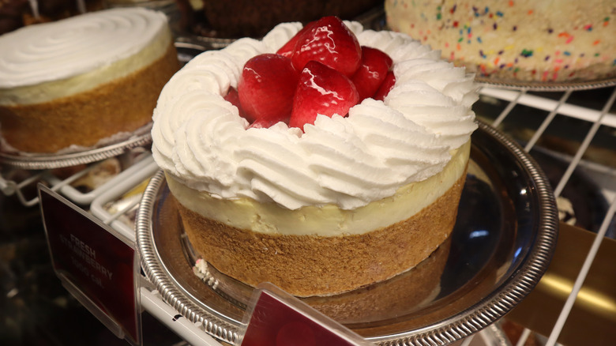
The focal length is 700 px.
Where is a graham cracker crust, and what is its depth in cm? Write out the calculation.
Position in the image: (321, 251)
Edge pixels: (204, 258), (448, 235)
Size in the image = sqrt((448 - 204)^2 + (258 - 235)^2) = 245 px
Actual size ≈ 15.6 cm
Distance from the camera = focal length * actual size / size in the image = 700 * 15.6 / 245 = 44.6 cm
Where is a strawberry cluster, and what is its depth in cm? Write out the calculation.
Position in the image: (312, 77)
Edge pixels: (228, 100), (388, 56)
Size in the image = sqrt((388 - 228)^2 + (100 - 56)^2) = 166 px
Actual size ≈ 10.7 cm
Distance from the camera = focal length * actual size / size in the image = 700 * 10.7 / 166 = 45.1 cm
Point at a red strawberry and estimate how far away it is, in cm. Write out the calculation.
Position in the image: (328, 47)
Edge pixels: (297, 41), (361, 51)
Size in the image = sqrt((361 - 297)^2 + (51 - 41)^2) = 65 px
Actual size ≈ 4.2 cm
Distance from the camera = focal length * actual size / size in the image = 700 * 4.2 / 65 = 45.2 cm
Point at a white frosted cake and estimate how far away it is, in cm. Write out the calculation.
Position in the image: (317, 169)
Edge pixels: (166, 176), (467, 162)
Size in the image = sqrt((467 - 166)^2 + (176 - 162)^2) = 301 px
Actual size ≈ 18.3 cm
Distance from the camera = focal length * actual size / size in the image = 700 * 18.3 / 301 = 42.6 cm
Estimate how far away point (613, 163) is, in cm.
61.2
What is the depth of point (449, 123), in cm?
42.5
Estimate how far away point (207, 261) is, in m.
0.475
